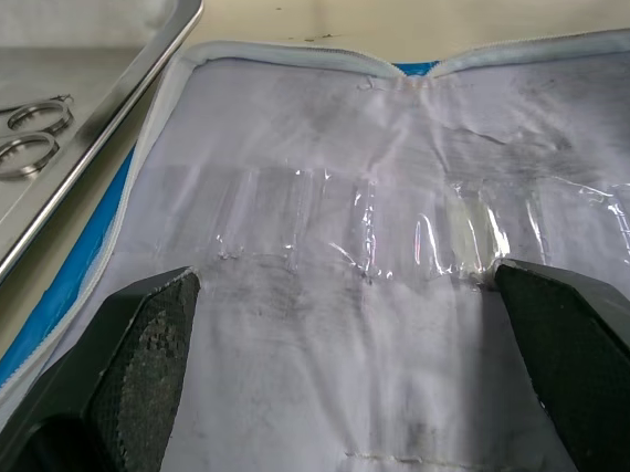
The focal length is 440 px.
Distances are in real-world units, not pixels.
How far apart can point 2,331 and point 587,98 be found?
0.178 metres

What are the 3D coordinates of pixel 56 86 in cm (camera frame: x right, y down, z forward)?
(-11.4, -6.6, 18.7)

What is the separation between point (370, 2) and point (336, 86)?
0.269 ft

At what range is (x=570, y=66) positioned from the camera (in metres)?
0.148

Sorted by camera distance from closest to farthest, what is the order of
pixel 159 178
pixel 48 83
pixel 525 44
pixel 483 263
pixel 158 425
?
pixel 158 425 < pixel 483 263 < pixel 159 178 < pixel 525 44 < pixel 48 83

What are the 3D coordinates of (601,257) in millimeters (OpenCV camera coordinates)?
(67, 5, 101)

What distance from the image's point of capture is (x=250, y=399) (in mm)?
88

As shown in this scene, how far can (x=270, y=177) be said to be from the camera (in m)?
0.125

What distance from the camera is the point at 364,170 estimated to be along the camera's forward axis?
12.5 centimetres

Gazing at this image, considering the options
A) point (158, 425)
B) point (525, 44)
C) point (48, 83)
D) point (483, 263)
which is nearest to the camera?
point (158, 425)

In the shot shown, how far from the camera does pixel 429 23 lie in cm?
18.8

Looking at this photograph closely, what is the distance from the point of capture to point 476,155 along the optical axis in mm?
126

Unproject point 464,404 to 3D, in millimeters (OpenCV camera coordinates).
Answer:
(29, 33, 85)

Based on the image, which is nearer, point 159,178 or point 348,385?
point 348,385

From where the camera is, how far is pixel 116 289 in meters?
0.104

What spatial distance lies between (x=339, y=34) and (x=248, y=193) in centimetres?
10.4

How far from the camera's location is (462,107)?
0.458 ft

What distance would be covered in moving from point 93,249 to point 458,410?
0.098 m

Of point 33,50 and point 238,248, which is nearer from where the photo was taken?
point 238,248

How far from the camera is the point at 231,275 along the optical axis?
10.6 centimetres

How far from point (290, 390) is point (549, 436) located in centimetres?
5.0

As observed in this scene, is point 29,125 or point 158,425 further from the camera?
point 29,125

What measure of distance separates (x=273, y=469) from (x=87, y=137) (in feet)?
0.348
